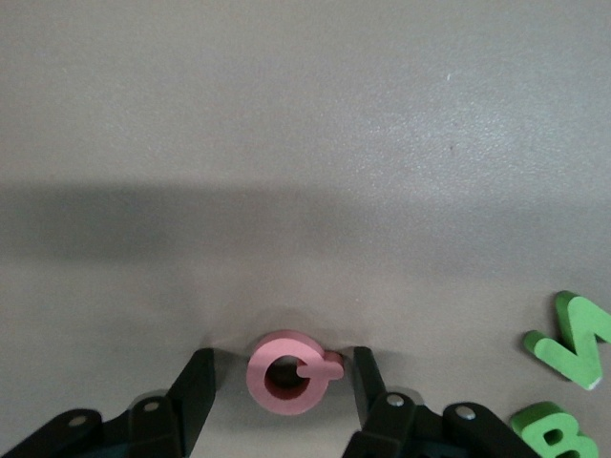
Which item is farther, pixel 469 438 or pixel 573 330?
pixel 573 330

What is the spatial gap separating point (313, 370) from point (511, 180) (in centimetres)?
10.7

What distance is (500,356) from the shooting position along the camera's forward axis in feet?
0.501

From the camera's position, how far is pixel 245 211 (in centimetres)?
14.5

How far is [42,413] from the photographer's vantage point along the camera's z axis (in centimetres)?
15.6

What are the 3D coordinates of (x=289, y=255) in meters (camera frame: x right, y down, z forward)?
(-0.007, 0.010, 0.147)

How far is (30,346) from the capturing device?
15.2cm

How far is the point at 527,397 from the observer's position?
0.509ft

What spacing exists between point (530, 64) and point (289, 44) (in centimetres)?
9.1

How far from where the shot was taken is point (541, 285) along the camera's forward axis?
149 mm

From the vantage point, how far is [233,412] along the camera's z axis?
15.6 centimetres

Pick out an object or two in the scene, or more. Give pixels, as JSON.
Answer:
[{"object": "pink ring-shaped letter", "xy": [260, 379]}]

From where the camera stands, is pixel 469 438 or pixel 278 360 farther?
pixel 278 360

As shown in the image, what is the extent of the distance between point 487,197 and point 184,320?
131 millimetres

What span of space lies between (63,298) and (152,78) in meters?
0.095

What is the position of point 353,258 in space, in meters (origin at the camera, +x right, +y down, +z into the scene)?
(0.018, 0.011, 0.147)

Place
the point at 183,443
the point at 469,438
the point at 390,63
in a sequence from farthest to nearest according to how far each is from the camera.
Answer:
the point at 390,63 → the point at 183,443 → the point at 469,438

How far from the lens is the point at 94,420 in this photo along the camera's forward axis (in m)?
0.104
